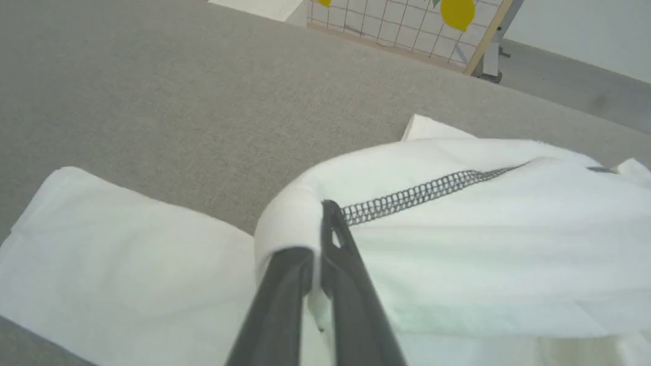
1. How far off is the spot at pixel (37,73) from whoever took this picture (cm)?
25.9 centimeters
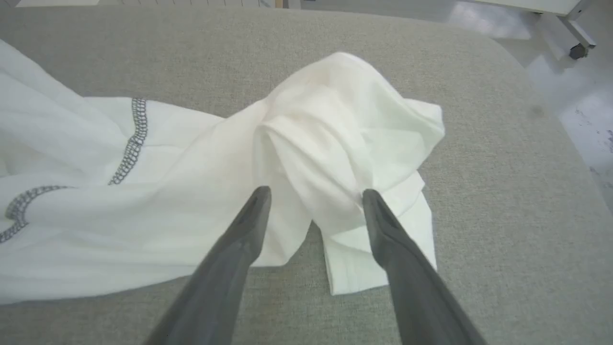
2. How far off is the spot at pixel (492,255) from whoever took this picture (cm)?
16.5 centimeters
